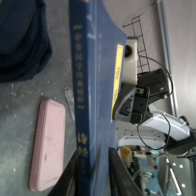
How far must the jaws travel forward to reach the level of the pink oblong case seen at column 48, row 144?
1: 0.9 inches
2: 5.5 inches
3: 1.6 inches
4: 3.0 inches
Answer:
2
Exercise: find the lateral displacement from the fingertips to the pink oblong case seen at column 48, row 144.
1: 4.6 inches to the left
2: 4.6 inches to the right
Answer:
1
